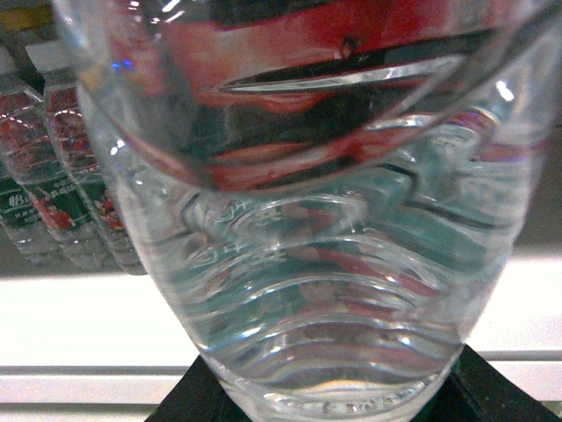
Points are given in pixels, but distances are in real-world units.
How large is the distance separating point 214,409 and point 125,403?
0.290 metres

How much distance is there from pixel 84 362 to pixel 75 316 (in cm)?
6.4

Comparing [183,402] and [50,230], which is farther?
[50,230]

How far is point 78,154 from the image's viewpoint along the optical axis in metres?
0.274

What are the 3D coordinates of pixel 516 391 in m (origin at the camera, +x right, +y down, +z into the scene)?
(0.042, 0.032, 0.064)

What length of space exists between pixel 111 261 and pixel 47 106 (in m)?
0.181

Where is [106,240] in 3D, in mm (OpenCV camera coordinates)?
(-179, 24, 346)

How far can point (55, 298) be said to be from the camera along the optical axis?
388mm

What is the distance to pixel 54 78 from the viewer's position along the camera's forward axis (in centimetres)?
25.4

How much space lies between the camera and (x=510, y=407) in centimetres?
6.1

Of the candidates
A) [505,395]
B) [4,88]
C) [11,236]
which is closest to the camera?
[505,395]

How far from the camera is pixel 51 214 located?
322 mm

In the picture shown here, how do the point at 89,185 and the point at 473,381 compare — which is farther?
the point at 89,185

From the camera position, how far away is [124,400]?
29.2 cm

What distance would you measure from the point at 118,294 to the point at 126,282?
1.6 cm

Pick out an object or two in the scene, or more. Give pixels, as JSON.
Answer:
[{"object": "water", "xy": [299, 265]}]

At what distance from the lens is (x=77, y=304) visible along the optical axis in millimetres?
377

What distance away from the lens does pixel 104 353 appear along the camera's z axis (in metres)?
0.325
